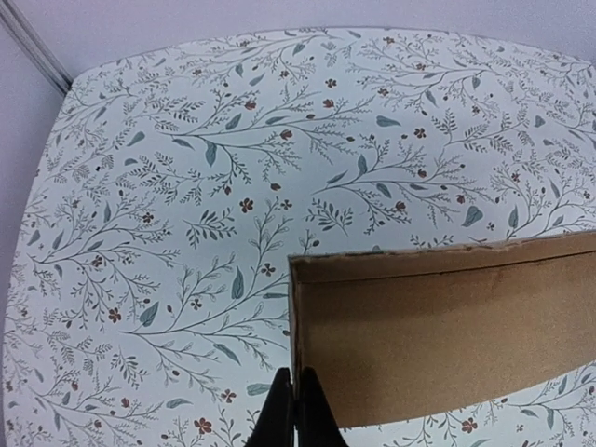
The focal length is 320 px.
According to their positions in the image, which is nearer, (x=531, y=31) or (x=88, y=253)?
(x=88, y=253)

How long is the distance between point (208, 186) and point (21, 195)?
38.7 centimetres

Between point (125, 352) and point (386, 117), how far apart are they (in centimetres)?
43.1

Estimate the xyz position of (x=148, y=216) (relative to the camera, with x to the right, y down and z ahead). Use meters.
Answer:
(-0.182, -0.002, 0.366)

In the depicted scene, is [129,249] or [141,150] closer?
[129,249]

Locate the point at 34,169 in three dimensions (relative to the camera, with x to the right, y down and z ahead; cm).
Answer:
(-49.0, -9.1, 45.6)

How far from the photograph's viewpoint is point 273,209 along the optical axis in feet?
1.16

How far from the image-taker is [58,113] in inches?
20.11

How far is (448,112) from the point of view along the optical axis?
15.20 inches

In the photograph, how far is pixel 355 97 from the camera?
40.5cm

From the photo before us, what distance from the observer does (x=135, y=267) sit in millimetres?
343

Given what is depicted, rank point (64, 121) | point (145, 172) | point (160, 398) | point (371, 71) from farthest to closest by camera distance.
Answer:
point (64, 121), point (371, 71), point (145, 172), point (160, 398)

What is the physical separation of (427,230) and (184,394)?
0.32 meters

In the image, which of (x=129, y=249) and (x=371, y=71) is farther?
(x=371, y=71)

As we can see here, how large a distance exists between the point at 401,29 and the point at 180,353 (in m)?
0.58

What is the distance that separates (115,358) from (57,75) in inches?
21.84

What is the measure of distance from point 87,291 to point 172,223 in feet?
0.49

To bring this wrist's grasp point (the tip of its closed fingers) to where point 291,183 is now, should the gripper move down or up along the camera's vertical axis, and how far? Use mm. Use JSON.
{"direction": "up", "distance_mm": 92}

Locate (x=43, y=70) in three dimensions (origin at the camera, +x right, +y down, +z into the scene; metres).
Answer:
(-0.500, -0.294, 0.446)

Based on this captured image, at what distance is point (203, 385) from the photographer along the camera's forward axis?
11.42 inches

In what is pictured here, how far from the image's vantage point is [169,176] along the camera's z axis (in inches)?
15.11

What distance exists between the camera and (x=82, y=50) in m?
0.46

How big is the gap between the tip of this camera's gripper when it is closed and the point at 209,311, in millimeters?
248

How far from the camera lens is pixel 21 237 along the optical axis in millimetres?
376

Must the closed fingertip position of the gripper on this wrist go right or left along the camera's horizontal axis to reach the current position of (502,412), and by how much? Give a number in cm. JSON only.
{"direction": "right", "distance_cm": 22.3}

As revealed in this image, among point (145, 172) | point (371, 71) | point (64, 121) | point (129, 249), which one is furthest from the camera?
point (64, 121)

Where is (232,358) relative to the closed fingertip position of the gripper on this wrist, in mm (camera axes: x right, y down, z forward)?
(-64, 91, 206)
